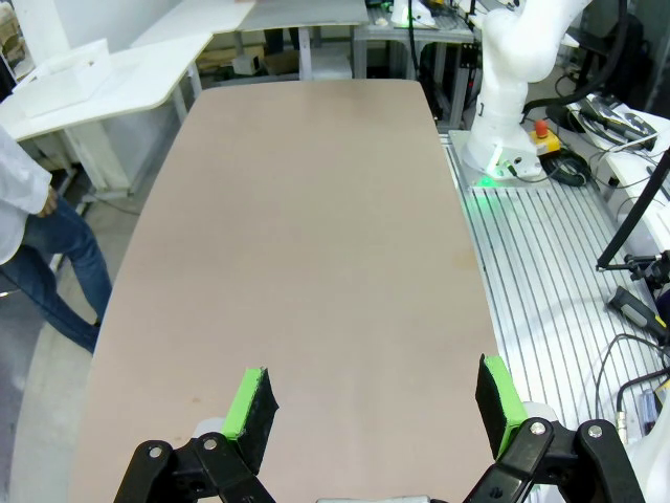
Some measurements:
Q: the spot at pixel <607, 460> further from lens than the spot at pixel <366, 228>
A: No.
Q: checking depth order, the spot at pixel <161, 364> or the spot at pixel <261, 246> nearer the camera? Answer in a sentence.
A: Of the spot at pixel <261, 246> and the spot at pixel <161, 364>, the one nearer the lens is the spot at pixel <161, 364>.
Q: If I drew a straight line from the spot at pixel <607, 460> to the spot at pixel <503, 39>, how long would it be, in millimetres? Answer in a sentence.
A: The real-world distance between the spot at pixel <607, 460> and the spot at pixel <503, 39> is approximately 782 millimeters.
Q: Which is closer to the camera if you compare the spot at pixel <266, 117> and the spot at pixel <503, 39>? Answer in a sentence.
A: Between the spot at pixel <266, 117> and the spot at pixel <503, 39>, the lens is nearest to the spot at pixel <503, 39>.
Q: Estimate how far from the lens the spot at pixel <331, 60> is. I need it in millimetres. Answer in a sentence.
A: The camera's distance to the spot at pixel <331, 60> comes out to 1842 millimeters.
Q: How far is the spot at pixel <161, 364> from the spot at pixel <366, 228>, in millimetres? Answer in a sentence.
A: The Euclidean distance from the spot at pixel <161, 364> to the spot at pixel <366, 228> measures 386 millimeters.
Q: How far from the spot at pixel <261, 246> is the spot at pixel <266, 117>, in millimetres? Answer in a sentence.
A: Taking depth into account, the spot at pixel <266, 117> and the spot at pixel <261, 246> are 394 millimeters apart.
